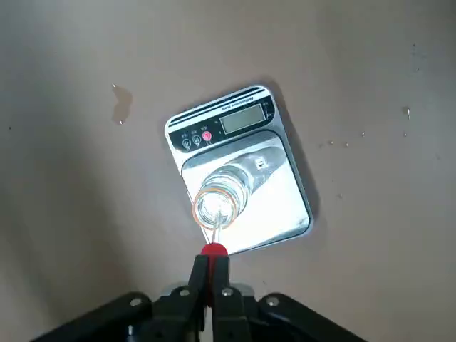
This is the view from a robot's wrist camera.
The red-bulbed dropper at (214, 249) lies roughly 1.1 centimeters from the fingertips.
